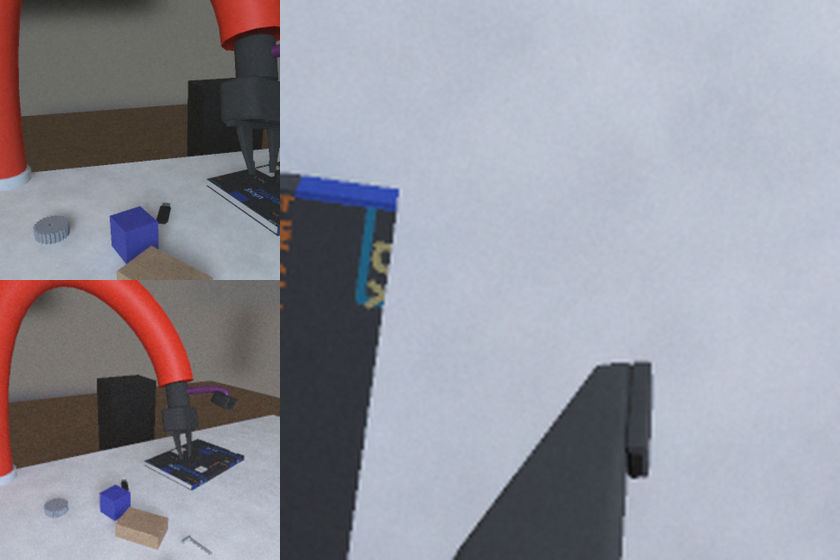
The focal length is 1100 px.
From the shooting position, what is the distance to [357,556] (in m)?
0.237

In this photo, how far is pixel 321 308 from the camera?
20.6cm

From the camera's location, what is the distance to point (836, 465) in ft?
0.806

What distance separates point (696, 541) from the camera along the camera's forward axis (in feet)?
0.810

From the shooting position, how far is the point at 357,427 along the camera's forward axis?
0.702ft
